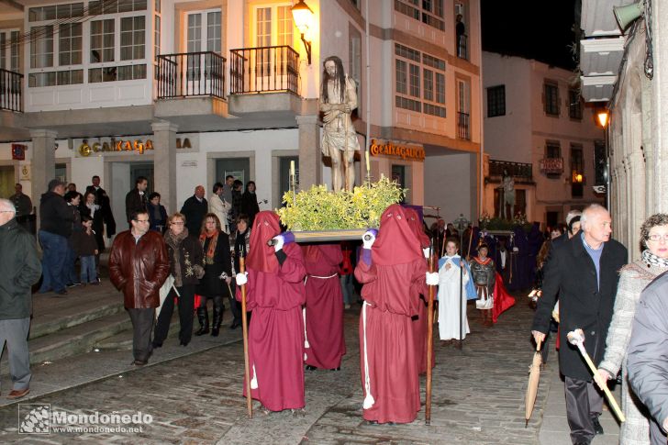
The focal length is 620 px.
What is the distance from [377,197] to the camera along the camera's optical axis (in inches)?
283

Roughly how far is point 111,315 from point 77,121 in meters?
8.91

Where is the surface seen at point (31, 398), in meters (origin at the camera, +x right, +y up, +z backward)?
(-3.49, -2.04, -7.21)

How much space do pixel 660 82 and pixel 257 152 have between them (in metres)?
15.2

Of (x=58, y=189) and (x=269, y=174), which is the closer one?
(x=58, y=189)

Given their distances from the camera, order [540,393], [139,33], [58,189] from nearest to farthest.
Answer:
[540,393] < [58,189] < [139,33]

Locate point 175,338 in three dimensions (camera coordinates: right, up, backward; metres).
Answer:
(-2.79, -2.04, -10.99)

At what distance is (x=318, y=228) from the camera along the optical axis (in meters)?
7.24

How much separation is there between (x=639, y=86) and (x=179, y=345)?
7785mm

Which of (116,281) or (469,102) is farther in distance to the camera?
(469,102)

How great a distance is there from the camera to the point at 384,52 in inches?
882

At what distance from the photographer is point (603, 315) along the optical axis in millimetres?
5484

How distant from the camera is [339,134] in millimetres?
9422

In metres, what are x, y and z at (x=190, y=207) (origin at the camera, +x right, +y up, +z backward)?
(-3.52, 0.36, -15.27)

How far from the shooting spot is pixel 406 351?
20.6ft

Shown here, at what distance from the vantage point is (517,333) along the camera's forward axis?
453 inches

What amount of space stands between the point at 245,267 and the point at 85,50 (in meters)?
13.6

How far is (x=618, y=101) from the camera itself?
35.6 ft

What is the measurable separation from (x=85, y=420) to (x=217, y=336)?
4600mm

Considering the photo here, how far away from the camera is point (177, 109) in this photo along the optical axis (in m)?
17.4

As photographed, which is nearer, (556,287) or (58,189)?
(556,287)

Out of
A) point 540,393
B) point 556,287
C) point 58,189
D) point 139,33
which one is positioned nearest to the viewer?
point 556,287

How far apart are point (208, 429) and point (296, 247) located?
2152mm
